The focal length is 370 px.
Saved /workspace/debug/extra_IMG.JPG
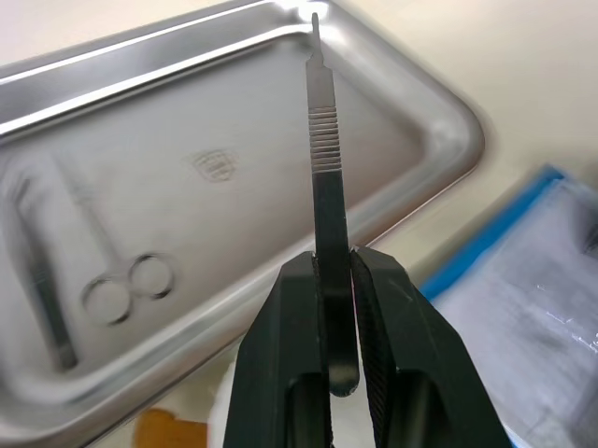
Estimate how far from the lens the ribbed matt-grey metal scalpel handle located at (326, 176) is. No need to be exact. 4 inches
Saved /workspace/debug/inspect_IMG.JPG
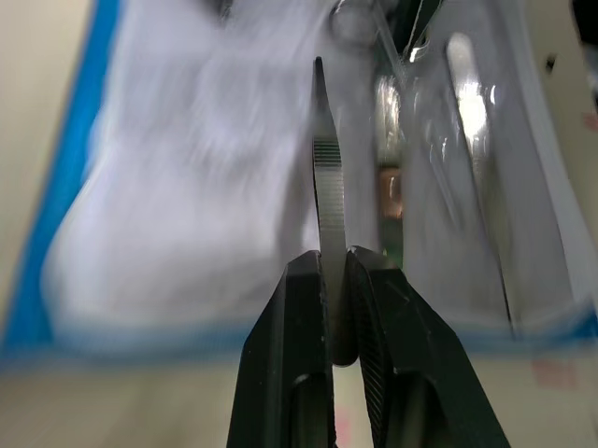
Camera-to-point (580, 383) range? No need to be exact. 5 inches
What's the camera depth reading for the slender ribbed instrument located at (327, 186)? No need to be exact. 4 inches
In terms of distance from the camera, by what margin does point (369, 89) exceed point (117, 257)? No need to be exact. 1 inch
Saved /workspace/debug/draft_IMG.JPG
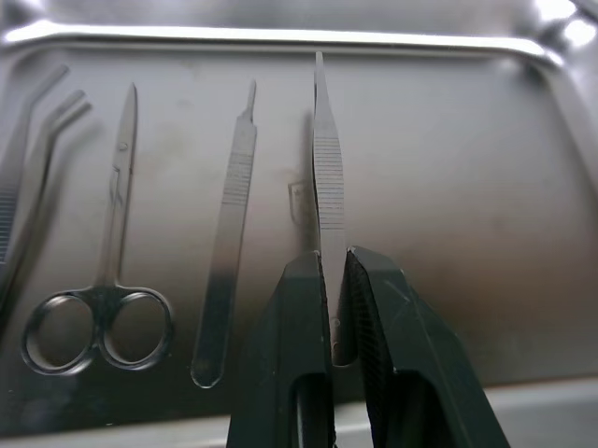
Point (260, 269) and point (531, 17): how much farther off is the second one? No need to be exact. 2 inches
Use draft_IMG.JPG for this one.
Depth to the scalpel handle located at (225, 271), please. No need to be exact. 4 inches
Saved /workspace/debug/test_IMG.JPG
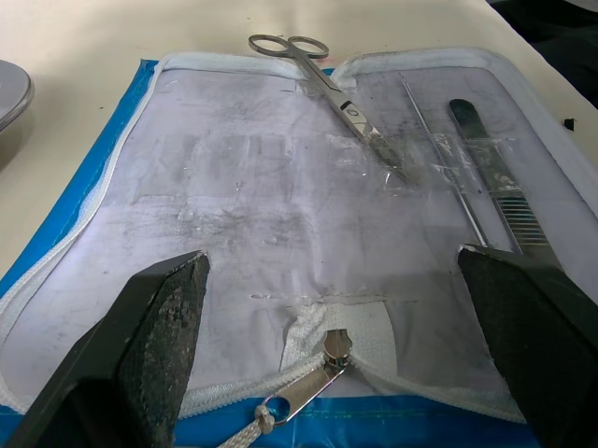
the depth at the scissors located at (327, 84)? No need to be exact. 7 inches
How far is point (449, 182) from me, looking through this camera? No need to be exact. 5 inches
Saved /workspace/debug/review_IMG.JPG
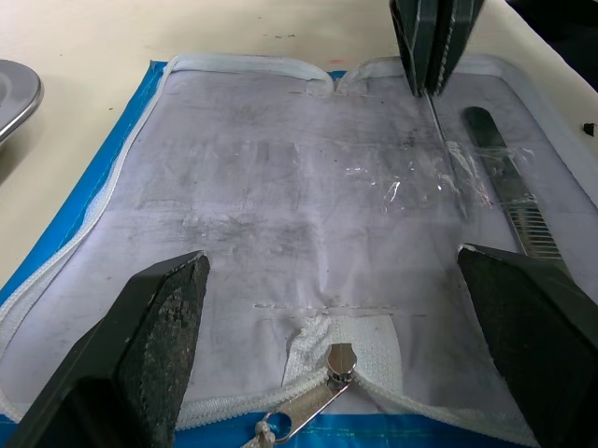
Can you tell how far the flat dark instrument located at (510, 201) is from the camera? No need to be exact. 5 inches
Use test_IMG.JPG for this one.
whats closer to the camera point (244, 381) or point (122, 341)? point (122, 341)
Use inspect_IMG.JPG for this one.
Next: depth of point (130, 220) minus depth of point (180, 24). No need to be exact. -1 inch
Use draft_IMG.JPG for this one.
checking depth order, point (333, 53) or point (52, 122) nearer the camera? point (52, 122)
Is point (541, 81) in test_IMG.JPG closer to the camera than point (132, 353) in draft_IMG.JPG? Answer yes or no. no
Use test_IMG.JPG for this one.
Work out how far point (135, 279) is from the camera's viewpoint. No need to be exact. 3 inches
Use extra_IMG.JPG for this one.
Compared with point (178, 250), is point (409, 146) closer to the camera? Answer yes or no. no
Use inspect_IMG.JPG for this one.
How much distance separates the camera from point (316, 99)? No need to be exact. 6 inches
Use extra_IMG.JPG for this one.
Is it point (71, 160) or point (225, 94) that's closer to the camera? point (71, 160)
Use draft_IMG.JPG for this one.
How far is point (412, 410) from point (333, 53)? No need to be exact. 5 inches
